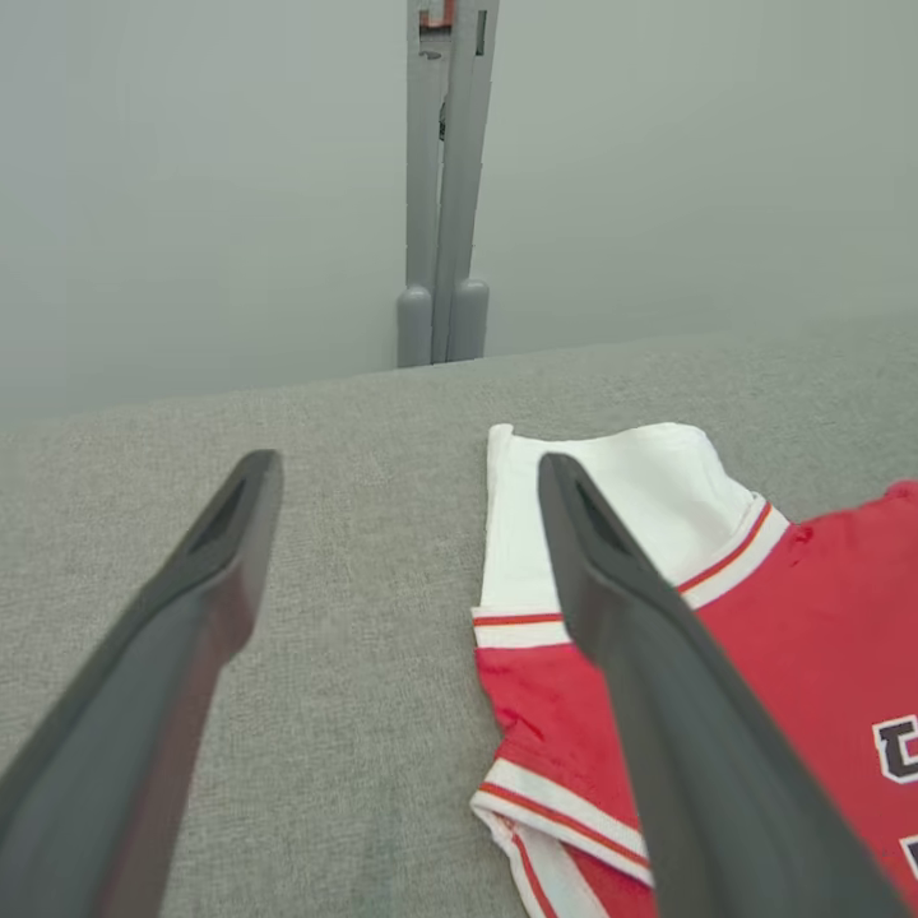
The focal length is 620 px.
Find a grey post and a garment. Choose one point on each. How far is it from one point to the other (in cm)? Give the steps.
Grey post: at (444, 191), depth: about 62.5 cm
Garment: at (916, 612), depth: about 26.6 cm
Gap across the image: about 37.1 cm
Depth gap = 62.5 - 26.6 = 35.9 cm
Straight-line distance = sqrt(gap across the image^2 + depth gap^2) = sqrt(37.1^2 + 35.9^2) = 51.6 cm
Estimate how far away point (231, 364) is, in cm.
71.2
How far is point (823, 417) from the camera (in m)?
0.361
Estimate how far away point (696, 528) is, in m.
0.286
